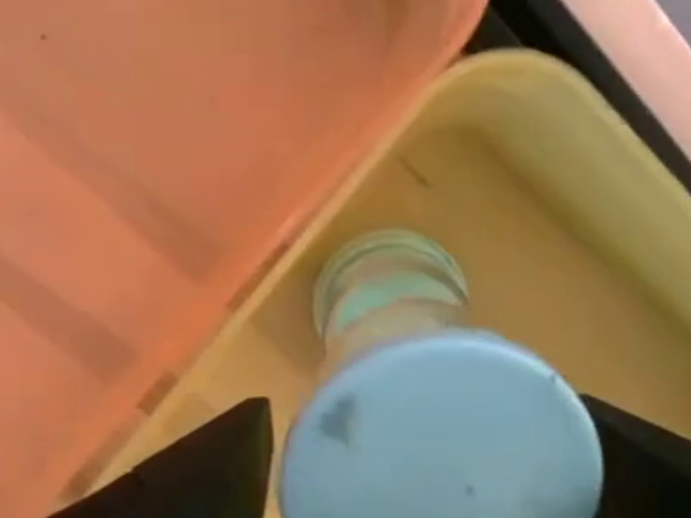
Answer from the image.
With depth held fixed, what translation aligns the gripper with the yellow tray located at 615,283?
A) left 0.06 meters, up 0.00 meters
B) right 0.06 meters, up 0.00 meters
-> B)
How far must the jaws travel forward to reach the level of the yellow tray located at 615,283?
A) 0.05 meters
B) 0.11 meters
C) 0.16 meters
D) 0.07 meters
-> D)
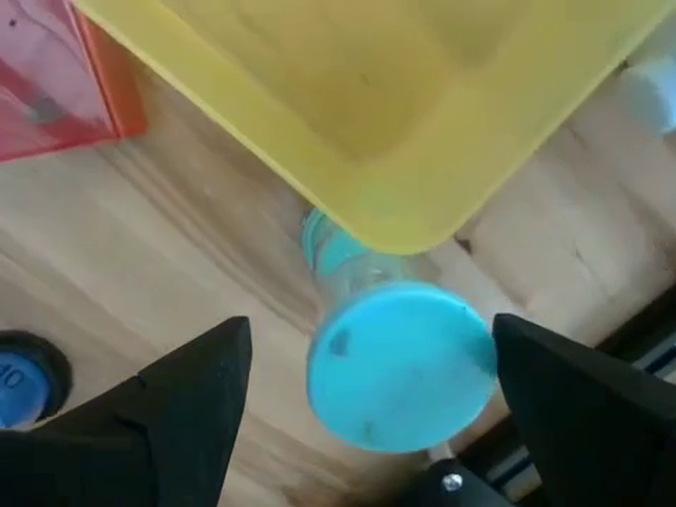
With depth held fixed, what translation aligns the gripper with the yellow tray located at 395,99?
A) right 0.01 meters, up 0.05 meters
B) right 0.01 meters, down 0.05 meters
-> A)
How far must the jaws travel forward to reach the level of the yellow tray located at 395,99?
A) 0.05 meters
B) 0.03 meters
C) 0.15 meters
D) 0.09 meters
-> D)
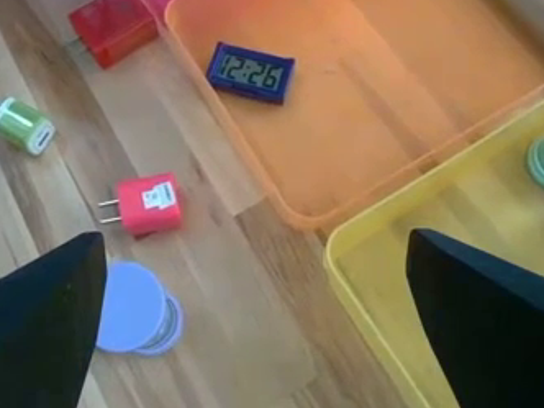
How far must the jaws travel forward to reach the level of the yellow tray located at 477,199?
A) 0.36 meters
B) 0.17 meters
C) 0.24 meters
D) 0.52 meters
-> C)
